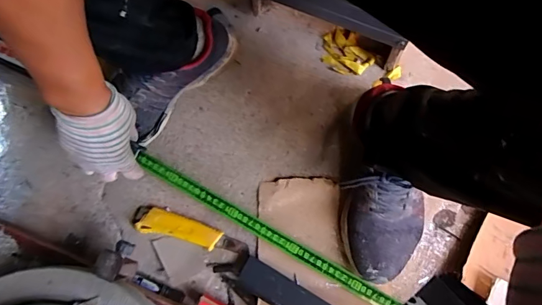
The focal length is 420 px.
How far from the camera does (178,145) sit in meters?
0.665

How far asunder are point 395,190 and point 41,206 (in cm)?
52.8

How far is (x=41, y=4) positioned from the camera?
0.330 metres

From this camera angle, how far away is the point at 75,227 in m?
0.639

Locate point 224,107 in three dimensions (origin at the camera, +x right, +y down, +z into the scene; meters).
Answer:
(-0.076, -0.074, 0.688)

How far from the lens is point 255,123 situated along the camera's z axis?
2.218 ft

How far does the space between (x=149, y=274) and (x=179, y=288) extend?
0.050 metres

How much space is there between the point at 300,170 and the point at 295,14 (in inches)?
10.94

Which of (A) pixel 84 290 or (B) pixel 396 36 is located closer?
(A) pixel 84 290

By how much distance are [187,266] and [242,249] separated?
0.083 m

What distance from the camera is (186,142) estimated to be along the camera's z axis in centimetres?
66.9

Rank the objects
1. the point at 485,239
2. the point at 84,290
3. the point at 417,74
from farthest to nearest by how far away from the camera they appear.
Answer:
1. the point at 417,74
2. the point at 485,239
3. the point at 84,290

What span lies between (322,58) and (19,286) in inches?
21.50

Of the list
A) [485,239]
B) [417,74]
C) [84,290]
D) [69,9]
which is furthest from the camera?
[417,74]

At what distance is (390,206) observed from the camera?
557 mm

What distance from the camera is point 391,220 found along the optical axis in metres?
0.561

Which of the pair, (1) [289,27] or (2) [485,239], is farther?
(1) [289,27]

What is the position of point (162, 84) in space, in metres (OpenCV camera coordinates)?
(-0.158, -0.098, 0.607)

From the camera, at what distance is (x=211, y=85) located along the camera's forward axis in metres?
0.692

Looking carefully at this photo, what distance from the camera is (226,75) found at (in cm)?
69.8

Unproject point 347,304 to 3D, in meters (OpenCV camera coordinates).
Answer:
(0.107, 0.213, 0.587)

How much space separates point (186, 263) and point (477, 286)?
40.7 cm
